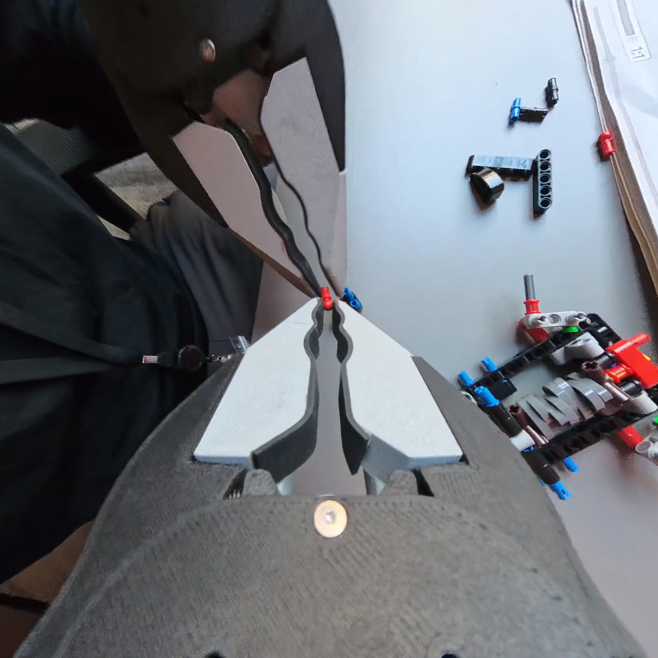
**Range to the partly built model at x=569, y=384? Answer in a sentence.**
The distance from the camera to the partly built model at x=569, y=384 is 13.8cm.

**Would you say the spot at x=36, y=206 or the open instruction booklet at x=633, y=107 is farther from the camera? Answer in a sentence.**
Of the pair the spot at x=36, y=206 and the open instruction booklet at x=633, y=107, the one farther out is the spot at x=36, y=206.

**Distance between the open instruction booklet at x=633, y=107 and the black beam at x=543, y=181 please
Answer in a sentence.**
A straight line from the open instruction booklet at x=633, y=107 to the black beam at x=543, y=181 would be 6.1cm long.

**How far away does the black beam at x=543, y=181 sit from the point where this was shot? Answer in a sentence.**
In this image, the depth of the black beam at x=543, y=181 is roughly 17.4cm.

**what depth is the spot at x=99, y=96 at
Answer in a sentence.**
Looking through the camera, the spot at x=99, y=96 is about 26.9cm away.

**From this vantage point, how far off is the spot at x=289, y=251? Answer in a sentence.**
Relative to the camera, the spot at x=289, y=251 sits at a depth of 14.0cm.

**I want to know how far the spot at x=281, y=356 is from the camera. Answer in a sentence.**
The camera depth at the spot at x=281, y=356 is 9.5cm.

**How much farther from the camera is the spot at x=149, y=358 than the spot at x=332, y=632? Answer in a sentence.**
Relative to the camera, the spot at x=149, y=358 is deeper than the spot at x=332, y=632 by 22.5cm.

